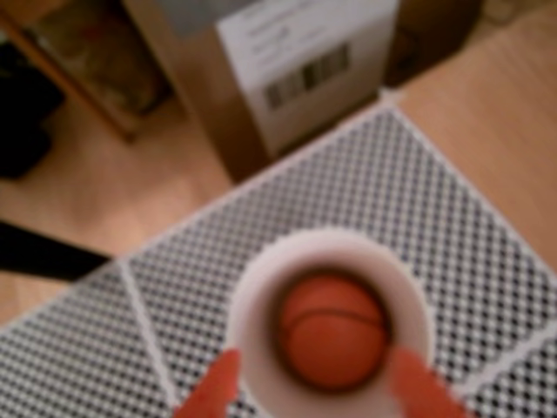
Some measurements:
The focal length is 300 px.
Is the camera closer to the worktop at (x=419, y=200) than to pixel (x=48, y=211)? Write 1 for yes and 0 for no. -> 1
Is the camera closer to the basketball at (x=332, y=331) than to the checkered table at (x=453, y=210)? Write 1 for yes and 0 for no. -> 1
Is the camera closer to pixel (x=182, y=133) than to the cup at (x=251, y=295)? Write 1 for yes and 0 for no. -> 0
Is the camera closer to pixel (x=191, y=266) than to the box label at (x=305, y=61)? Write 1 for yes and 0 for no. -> 1
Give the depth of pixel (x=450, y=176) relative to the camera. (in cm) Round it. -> 25 centimetres.
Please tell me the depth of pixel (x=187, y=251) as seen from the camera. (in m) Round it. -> Around 0.27 metres.
